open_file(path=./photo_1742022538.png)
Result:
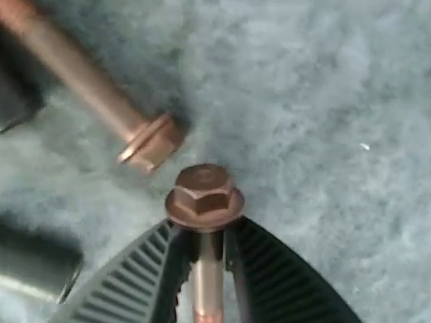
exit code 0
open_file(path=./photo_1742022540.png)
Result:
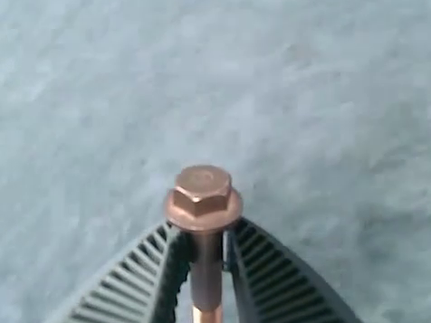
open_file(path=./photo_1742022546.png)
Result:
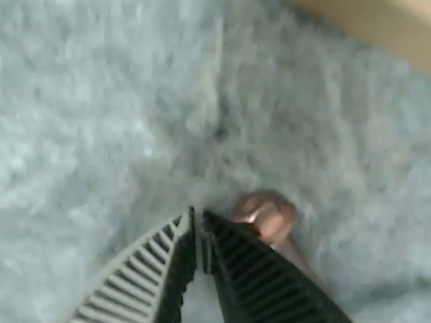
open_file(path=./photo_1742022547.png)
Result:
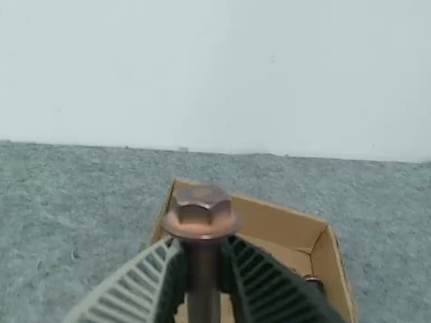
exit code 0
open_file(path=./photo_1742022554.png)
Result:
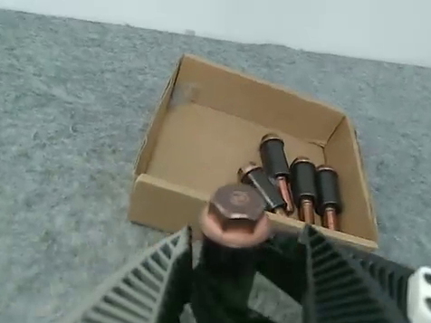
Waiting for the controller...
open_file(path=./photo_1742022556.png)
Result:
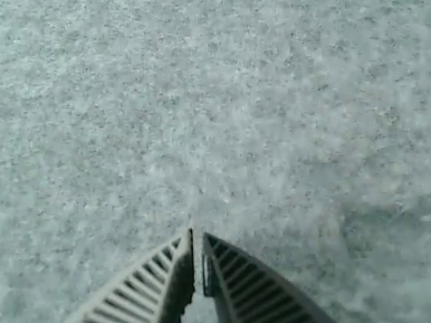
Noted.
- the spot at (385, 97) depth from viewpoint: 20.6 centimetres
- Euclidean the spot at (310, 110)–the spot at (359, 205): 5.4 centimetres
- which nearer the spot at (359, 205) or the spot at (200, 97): the spot at (359, 205)
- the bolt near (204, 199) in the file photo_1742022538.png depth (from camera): 10.7 centimetres
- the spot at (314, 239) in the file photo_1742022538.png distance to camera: 12.6 centimetres
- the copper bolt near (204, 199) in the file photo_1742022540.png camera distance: 10.6 centimetres
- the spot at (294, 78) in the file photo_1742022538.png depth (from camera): 11.2 centimetres
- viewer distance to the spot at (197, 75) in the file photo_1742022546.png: 12.8 centimetres
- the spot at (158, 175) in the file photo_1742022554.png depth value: 29.9 centimetres
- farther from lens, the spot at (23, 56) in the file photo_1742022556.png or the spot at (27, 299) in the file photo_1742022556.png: the spot at (23, 56) in the file photo_1742022556.png
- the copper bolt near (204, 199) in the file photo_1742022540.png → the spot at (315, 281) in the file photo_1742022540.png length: 3.4 centimetres
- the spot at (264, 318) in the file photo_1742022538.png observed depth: 8.5 centimetres
